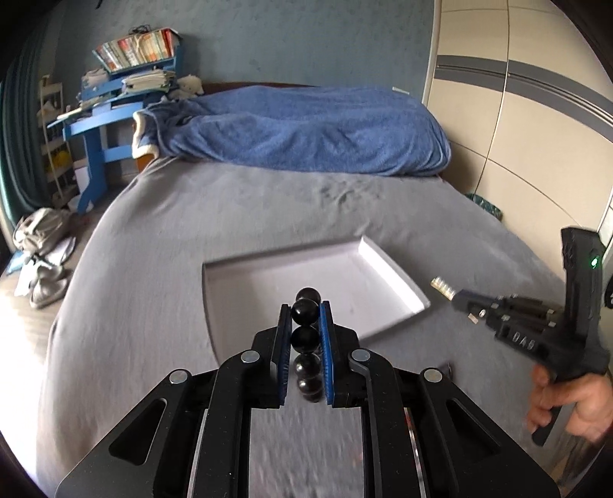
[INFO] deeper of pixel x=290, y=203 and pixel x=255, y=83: pixel x=255, y=83
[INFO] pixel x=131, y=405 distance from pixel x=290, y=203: 53.0 cm
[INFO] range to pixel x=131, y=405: 16.8 cm
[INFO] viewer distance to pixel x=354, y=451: 17.6 cm
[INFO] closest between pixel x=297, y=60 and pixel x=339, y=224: pixel x=339, y=224
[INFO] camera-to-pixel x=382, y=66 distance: 134.0 cm
